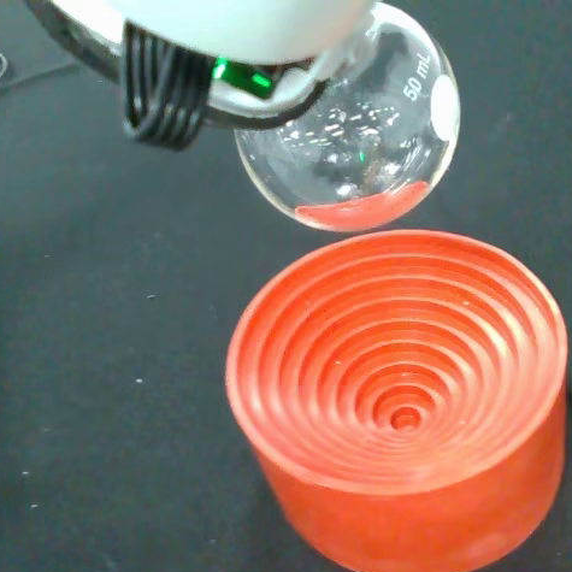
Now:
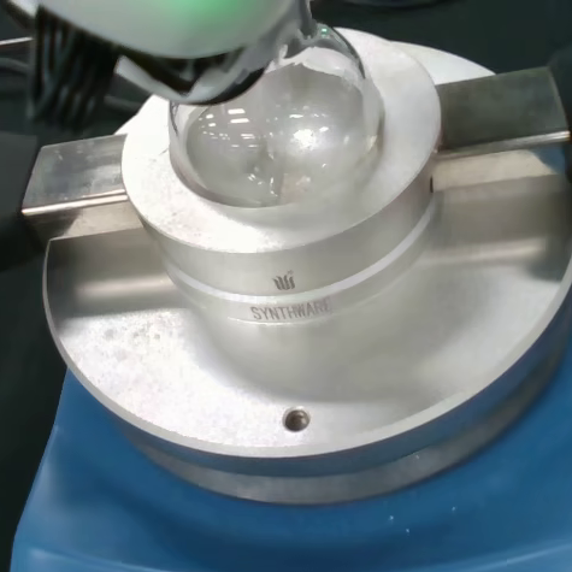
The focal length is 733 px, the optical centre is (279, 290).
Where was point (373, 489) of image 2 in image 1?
out of view
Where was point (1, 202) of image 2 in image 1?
out of view
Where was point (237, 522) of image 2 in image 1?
out of view
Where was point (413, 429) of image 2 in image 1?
out of view
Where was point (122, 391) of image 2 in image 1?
out of view
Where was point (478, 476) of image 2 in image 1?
out of view
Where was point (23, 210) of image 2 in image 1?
out of view
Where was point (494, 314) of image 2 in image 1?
out of view
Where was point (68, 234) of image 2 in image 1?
out of view
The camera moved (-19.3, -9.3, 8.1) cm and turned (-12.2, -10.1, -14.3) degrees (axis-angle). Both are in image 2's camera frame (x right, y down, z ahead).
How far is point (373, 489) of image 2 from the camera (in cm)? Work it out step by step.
In image 1: out of view, so can't triangulate
Depth by eye ≈ 17.8 cm
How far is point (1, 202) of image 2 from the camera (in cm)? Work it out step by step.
In image 1: out of view, so can't triangulate
Depth by eye ≈ 18.8 cm
